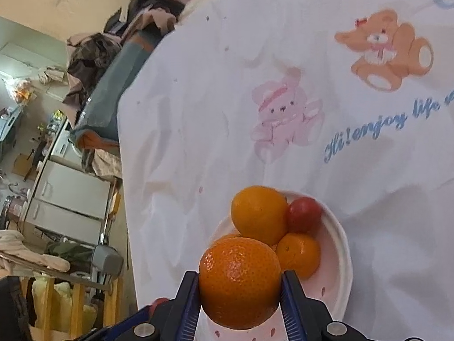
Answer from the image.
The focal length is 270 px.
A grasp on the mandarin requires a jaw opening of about 3.4 centimetres.
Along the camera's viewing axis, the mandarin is 10.5 centimetres out.
